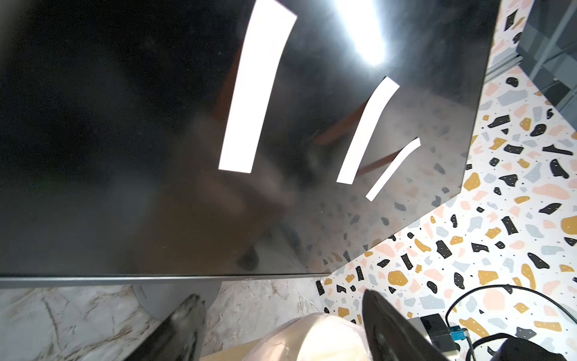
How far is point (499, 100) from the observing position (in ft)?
2.236

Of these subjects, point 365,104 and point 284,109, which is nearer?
point 284,109

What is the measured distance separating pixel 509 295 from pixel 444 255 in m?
0.170

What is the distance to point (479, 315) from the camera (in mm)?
615

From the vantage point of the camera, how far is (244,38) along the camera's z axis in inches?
3.65

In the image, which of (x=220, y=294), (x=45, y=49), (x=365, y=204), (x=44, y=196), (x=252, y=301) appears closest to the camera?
(x=45, y=49)

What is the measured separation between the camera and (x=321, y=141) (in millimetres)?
157

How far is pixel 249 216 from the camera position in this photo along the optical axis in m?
0.200

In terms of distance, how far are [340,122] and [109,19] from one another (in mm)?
131

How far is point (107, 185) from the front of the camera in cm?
12.4

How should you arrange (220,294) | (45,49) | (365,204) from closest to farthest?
1. (45,49)
2. (365,204)
3. (220,294)

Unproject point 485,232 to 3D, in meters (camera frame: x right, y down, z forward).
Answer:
(0.638, 0.132, 0.643)

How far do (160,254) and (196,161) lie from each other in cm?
11.2

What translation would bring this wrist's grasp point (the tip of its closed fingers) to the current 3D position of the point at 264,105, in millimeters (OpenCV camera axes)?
(-12, -96, 24)

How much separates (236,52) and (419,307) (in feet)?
2.933

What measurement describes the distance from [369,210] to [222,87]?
10.56 inches

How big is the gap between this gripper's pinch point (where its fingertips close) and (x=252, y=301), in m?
0.517

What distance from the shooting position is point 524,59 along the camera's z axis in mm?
636

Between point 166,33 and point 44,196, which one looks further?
point 44,196

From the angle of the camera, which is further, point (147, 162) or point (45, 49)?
point (147, 162)

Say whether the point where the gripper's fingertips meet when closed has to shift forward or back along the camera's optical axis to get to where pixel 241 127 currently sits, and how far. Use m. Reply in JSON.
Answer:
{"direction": "forward", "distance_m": 0.030}

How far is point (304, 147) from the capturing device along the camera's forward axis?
0.156m

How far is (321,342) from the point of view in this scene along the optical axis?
0.721ft

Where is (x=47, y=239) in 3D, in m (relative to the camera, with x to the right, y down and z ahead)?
(-0.158, 0.032, 0.134)

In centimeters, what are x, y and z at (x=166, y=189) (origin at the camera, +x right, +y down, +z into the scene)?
(-8.3, 0.1, 14.2)

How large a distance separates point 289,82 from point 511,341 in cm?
40.0

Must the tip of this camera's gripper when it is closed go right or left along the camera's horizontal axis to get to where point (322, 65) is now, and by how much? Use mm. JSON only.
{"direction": "right", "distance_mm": 21}
